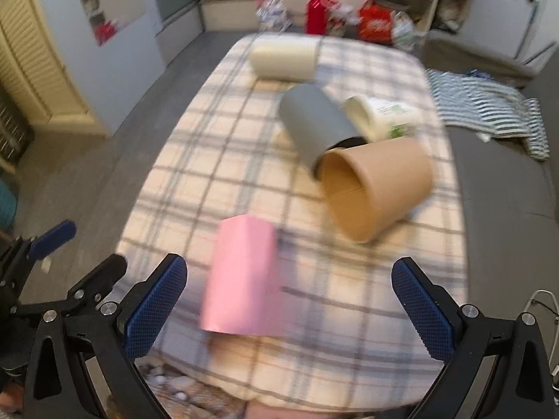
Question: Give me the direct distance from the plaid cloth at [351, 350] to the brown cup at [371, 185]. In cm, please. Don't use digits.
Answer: Fifteen centimetres

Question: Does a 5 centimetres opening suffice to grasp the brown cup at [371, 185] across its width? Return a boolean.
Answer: False

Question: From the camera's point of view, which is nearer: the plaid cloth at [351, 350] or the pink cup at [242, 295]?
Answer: The pink cup

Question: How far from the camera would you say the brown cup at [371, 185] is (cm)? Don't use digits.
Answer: Eighteen centimetres

